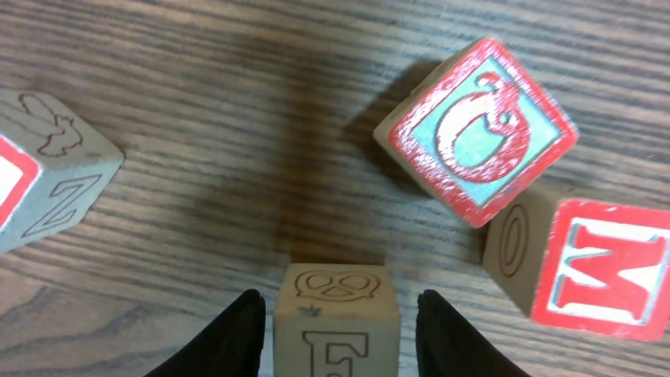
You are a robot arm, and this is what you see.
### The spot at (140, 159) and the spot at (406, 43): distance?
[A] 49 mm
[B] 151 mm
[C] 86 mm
[C]

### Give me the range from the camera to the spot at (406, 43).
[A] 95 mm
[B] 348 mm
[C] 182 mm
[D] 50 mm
[A]

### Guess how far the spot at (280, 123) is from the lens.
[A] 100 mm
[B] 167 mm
[A]

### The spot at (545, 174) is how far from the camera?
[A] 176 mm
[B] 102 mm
[B]

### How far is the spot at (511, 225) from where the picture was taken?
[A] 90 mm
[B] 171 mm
[A]

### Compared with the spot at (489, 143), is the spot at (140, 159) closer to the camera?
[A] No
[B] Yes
[A]

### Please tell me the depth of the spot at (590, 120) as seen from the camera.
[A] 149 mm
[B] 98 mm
[B]

